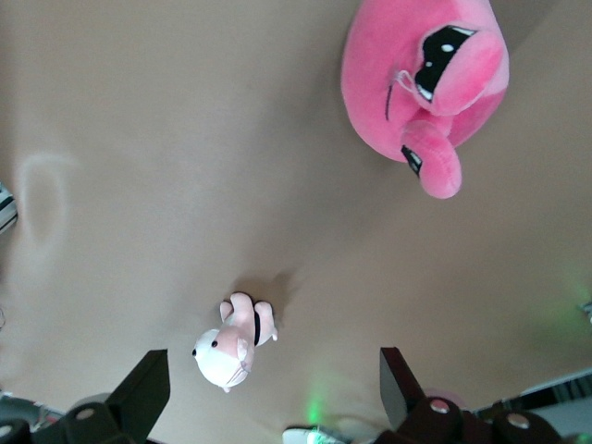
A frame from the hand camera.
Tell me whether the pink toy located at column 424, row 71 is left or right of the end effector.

right

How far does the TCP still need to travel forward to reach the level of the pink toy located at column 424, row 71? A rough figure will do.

99 mm

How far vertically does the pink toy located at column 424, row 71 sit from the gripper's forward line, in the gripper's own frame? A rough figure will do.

up by 154 mm

